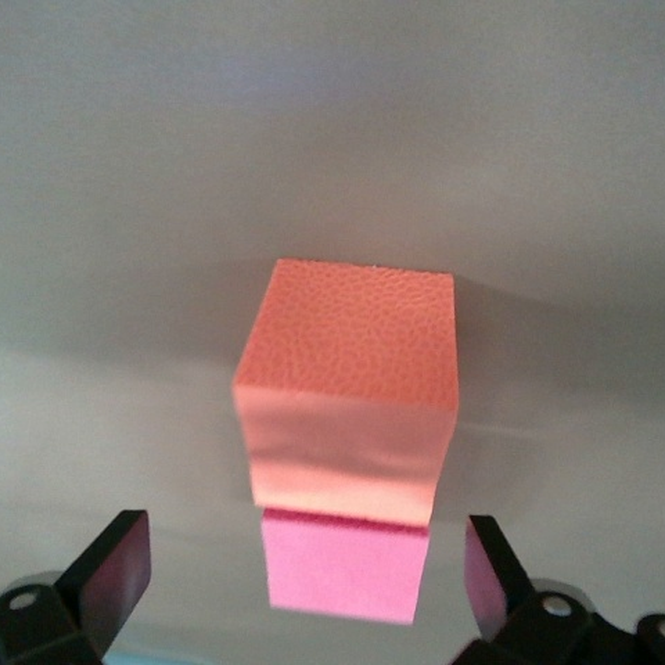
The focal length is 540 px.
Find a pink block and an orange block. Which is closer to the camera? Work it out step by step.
Pink block: at (340, 567), depth: about 19.8 cm
Orange block: at (345, 381), depth: about 14.4 cm
Depths: 14.4 < 19.8
Closer: orange block
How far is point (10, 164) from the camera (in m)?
0.17
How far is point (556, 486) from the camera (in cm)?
25.1
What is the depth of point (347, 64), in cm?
13.7
